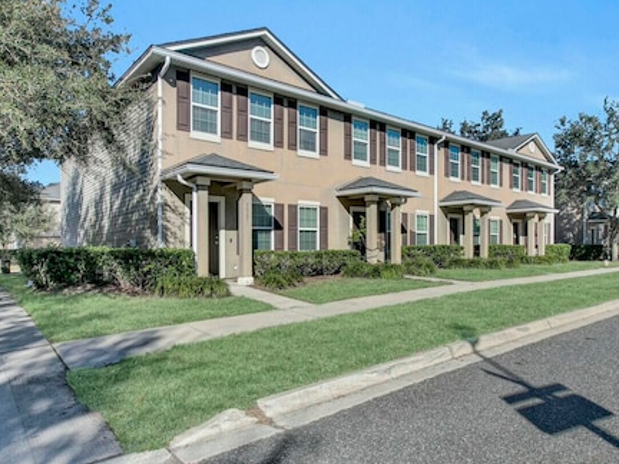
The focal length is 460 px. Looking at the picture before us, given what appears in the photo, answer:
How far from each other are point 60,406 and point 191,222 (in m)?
9.39

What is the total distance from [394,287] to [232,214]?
5548 millimetres

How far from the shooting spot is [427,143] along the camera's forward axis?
2107 cm

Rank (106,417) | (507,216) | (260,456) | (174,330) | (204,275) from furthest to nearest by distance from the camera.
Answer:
(507,216) → (204,275) → (174,330) → (106,417) → (260,456)

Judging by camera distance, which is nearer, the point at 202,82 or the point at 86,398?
the point at 86,398

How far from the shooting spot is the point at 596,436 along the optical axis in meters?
3.43

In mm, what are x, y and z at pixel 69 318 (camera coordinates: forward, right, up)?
(8389, -4309, -1568)

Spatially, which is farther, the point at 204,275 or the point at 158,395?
the point at 204,275

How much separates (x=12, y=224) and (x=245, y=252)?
24.4 m

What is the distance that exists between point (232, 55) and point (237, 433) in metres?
13.5

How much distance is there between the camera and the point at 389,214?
19.0 metres

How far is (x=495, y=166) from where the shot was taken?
25360 mm

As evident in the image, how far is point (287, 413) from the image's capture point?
4.12 m

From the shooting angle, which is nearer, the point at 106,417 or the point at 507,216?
the point at 106,417

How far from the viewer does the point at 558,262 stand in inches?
1003

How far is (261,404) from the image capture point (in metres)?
4.11

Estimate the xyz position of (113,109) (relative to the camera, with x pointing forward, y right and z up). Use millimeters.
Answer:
(12205, -5009, 3130)

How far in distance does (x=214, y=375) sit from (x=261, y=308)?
176 inches

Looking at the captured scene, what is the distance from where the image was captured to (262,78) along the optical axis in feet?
48.5

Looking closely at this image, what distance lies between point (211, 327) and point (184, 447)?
4133mm

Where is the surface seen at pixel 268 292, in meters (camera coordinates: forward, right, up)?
(11.81, -1.04, -1.57)

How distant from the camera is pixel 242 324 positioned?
7758mm

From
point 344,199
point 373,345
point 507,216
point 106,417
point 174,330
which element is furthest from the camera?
point 507,216
